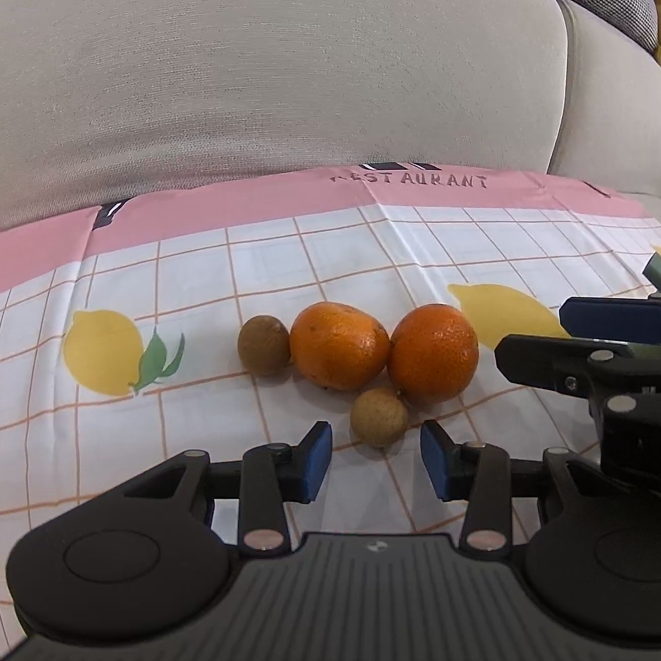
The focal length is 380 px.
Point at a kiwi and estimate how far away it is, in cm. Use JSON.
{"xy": [262, 336], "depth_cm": 17.3}
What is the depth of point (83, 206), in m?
0.273
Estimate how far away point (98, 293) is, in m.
0.194
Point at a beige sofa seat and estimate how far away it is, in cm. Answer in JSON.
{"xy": [635, 129], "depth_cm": 47.5}
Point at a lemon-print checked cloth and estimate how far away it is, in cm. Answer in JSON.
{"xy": [104, 318], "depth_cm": 18.5}
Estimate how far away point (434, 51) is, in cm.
31.8
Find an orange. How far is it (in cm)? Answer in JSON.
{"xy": [338, 345], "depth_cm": 16.1}
